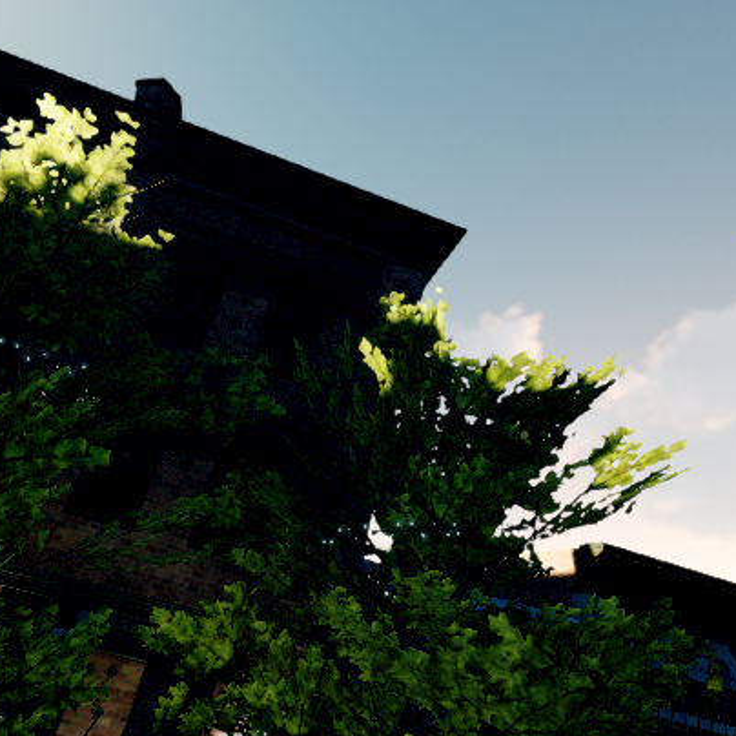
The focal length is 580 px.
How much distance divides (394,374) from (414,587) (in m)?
1.84

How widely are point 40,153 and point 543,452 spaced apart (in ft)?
19.1

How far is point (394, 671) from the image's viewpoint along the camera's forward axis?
472 cm

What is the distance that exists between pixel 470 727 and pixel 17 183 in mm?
6135

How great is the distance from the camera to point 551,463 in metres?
7.81

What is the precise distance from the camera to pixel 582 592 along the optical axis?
11494 millimetres

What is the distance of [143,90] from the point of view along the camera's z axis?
10.0m

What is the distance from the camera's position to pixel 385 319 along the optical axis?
22.1 ft

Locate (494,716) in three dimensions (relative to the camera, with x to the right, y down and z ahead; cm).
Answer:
(97, 269, 439)

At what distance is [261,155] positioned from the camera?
34.5 feet

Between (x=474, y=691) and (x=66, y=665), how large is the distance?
3.19 meters

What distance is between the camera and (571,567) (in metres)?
12.2

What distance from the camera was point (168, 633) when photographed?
15.6 feet

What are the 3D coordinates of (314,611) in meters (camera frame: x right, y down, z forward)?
(-0.58, 2.60, 6.07)

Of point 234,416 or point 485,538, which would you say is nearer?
point 485,538

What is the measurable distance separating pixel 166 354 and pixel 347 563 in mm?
4089

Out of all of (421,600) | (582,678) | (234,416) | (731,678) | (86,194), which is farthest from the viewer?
(731,678)

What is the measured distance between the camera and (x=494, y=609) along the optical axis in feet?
21.9

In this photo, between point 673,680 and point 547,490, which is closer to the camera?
point 547,490

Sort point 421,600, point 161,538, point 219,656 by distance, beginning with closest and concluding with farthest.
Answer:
point 421,600 < point 219,656 < point 161,538

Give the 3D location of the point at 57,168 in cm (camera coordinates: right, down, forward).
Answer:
(-288, -183, 538)

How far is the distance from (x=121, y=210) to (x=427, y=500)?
402 cm
